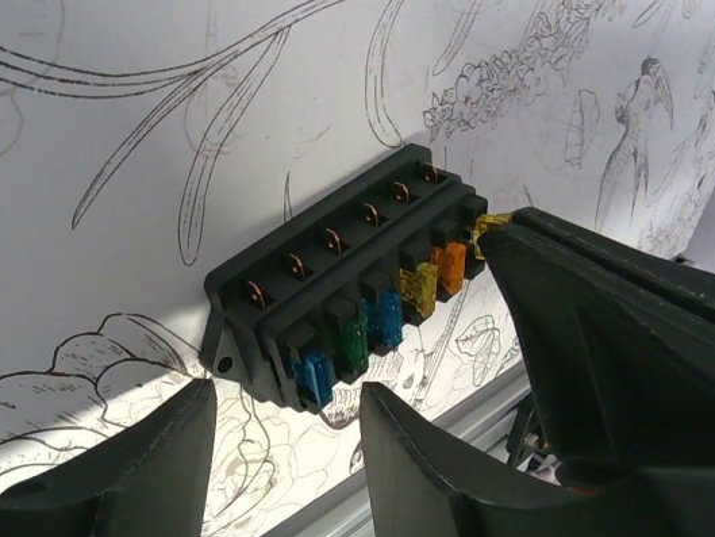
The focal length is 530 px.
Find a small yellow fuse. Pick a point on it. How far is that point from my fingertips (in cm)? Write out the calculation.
Where the fingertips would meet: pixel (270, 390), depth ≈ 15.0 cm
Small yellow fuse: pixel (416, 284), depth ≈ 16.7 cm
Ahead = object depth − fingertip depth = 16.7 − 15.0 = 1.7 cm
Right of the fingertips ≈ 4.6 cm
Down from the fingertips ≈ -3.1 cm
Distance = √(ahead² + right² + down²) = √(1.7² + 4.6² + (-3.1)²) = 5.8 cm
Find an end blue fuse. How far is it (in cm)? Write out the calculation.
Position in the image: (314, 372)
Edge pixels: (298, 385), (331, 374)
Apparent span = √((331 − 298)² + (385 − 374)²) = 35 px
True span ≈ 1.0 cm
Depth = focal length × true span ÷ apparent span = 530 × 1.0 ÷ 35 = 15.1 cm
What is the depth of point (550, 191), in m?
0.280
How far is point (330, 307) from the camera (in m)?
0.147
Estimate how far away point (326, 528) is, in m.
0.274
